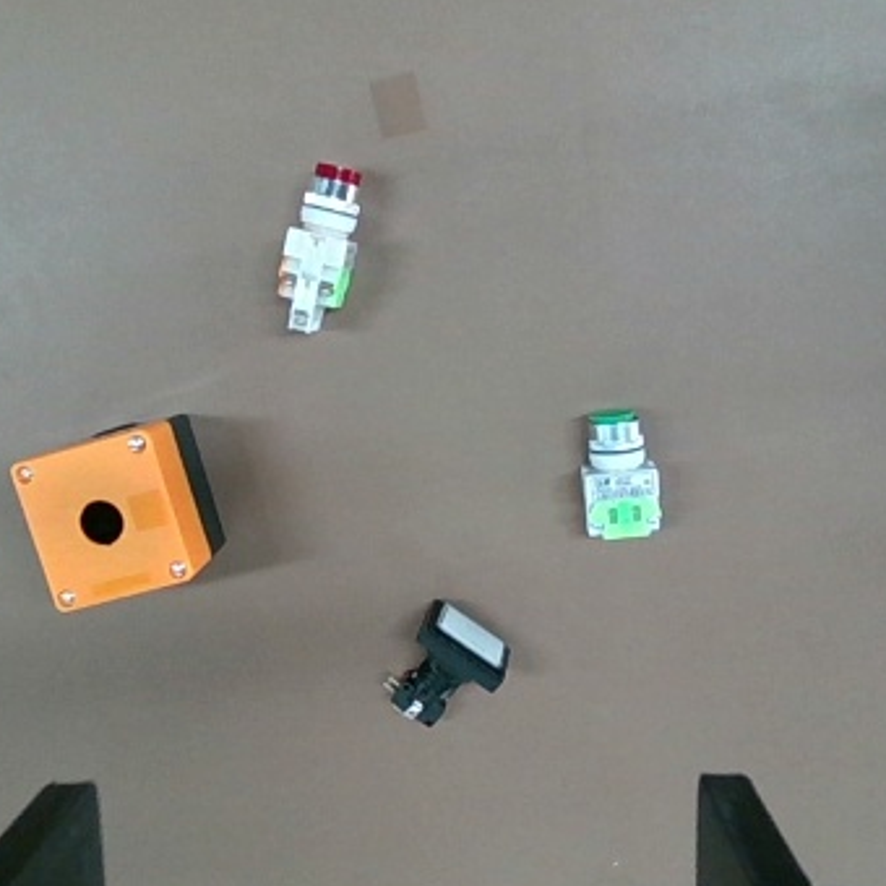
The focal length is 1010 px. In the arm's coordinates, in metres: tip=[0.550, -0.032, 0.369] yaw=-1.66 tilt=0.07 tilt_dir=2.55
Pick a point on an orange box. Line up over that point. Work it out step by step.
Orange box: at (123, 512)
Going straight down, the gripper lands at: (475, 429)
Offset right in the image ≈ -0.164 m
Offset up in the image ≈ -0.025 m
Image right, in the arm's axes = (cos(yaw), sin(yaw)) = (cos(-1.66), sin(-1.66)) = (-0.089, -0.996)
Image up, in the arm's axes = (-sin(yaw), cos(yaw)) = (0.996, -0.089)
Move = offset right × image right + offset up × image up = -0.164 × (-0.089, -0.996) + (-0.025) × (0.996, -0.089) = (-0.010, 0.166) m
Target = tip + move = (0.550, -0.032) + (-0.010, 0.166) = (0.540, 0.134) m
Distance to move = √((-0.010)² + 0.166²) = 0.166 m
Already lined up (within 0.02 m)? 0.166 ≥ 0.02, so no
